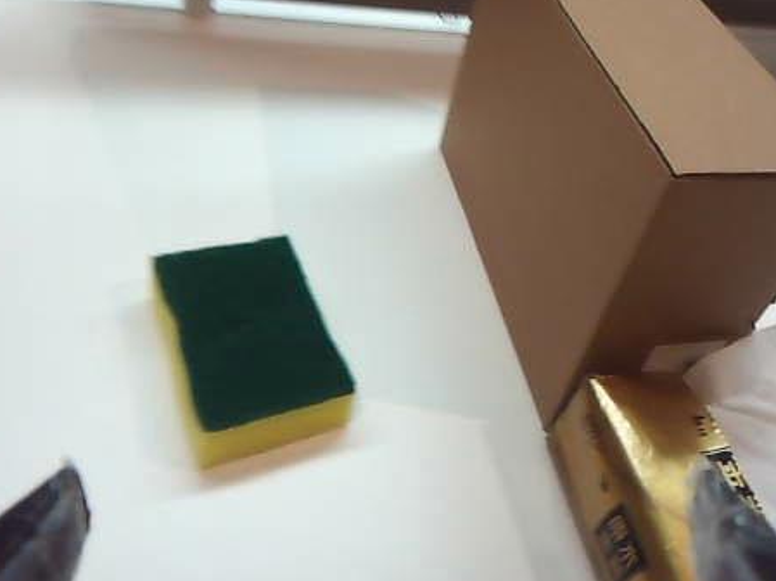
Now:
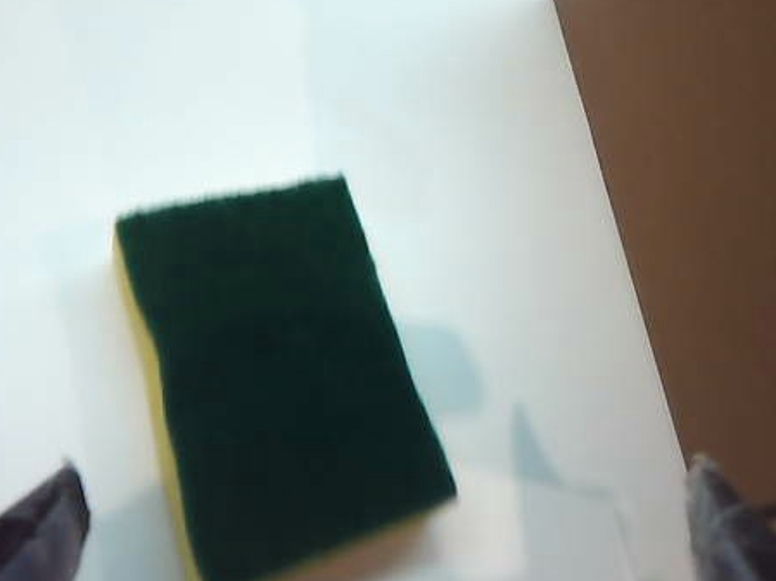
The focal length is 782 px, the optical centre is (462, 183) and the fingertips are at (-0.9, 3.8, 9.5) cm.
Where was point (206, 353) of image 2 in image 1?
[203, 318]
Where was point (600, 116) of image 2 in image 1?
[469, 203]
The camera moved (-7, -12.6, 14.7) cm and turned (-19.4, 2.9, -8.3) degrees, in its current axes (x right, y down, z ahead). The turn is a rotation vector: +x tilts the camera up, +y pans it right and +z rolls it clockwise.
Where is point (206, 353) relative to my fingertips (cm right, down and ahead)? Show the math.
Match in image 1: (203, 318)
Lens distortion: small
Without the rotation = (203, 318) rotated by (19.4, -2.9, 8.3) degrees = (158, 8)
Parallax in y = 8 - 353 = -345 px
Pixels from centre = 8 - 183 = -175 px
Depth = (focal length * move down - pixels from centre * move ahead) / parallax = (782 * (-12.6) - (-175) * 14.7) / (-345) = (-9853.2 - (-2572.5)) / (-345) = -7280.7 / (-345) = 21.1 cm
Right of the camera = (x - centre x) * depth / focal length = (206 - 462) * 21.1 / 782 = -6.9 cm
Down from the camera = (y - centre y) * depth / focal length = (353 - 183) * 21.1 / 782 = 4.6 cm
From the fingertips = (right, down, depth) - fingertips = (-6.9, 4.6, 21.1) - (-0.9, 3.8, 9.5) = (-6.0, 0.8, 11.6) cm
Between the fingers? no
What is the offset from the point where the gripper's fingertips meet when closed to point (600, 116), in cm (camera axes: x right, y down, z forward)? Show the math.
Match in image 1: (469, 203)
Lens distortion: small
Without the rotation = (469, 203) rotated by (19.4, -2.9, 8.3) degrees = (445, -71)
Parallax in y = -71 - 116 = -187 px
Pixels from centre = -71 - 183 = -254 px
Depth = (focal length * move down - pixels from centre * move ahead) / parallax = (782 * (-12.6) - (-254) * 14.7) / (-187) = (-9853.2 - (-3733.8)) / (-187) = -6119.4 / (-187) = 32.7 cm
Right of the camera = (x - centre x) * depth / focal length = (600 - 462) * 32.7 / 782 = 5.8 cm
Down from the camera = (y - centre y) * depth / focal length = (116 - 183) * 32.7 / 782 = -2.8 cm
From the fingertips = (right, down, depth) - fingertips = (5.8, -2.8, 32.7) - (-0.9, 3.8, 9.5) = (6.7, -6.6, 23.2) cm
Between the fingers? no
